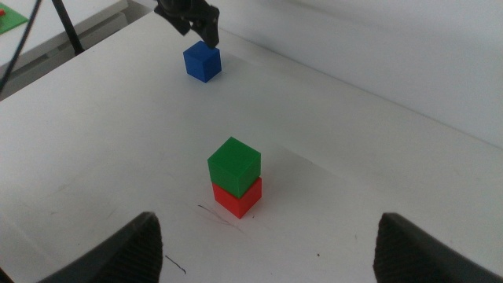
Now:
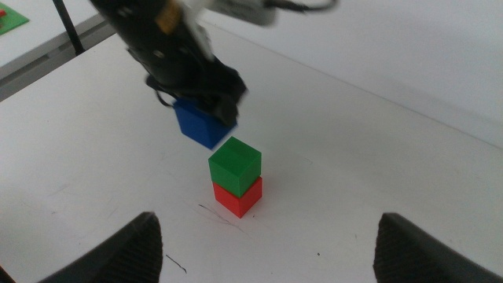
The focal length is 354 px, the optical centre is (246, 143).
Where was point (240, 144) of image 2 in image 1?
[240, 144]
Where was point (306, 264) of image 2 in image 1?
[306, 265]
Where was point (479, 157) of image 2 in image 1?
[480, 157]
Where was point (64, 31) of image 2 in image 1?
[63, 30]
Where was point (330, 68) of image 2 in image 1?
[330, 68]
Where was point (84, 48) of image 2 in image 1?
[83, 48]
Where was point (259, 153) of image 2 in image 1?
[259, 154]
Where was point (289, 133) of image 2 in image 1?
[289, 133]
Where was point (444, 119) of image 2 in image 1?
[444, 119]
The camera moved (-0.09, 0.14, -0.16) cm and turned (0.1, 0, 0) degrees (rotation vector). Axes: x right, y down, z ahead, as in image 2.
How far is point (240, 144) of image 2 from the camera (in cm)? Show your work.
Same point in image 1: (240, 144)
Lens distortion: small
Without the rotation = (240, 144) rotated by (-0.1, 0, 0) degrees = (240, 145)
Shift in y = 145 - 144 = 1 px, too small to triangulate
Depth by eye: about 46.5 cm
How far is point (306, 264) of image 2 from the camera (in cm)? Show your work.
Same point in image 1: (306, 265)
Lens distortion: small
Without the rotation = (306, 265) rotated by (-0.1, 0, 0) degrees = (306, 266)
Shift in y = 266 - 264 = 2 px, too small to triangulate
Depth by eye: about 46.6 cm
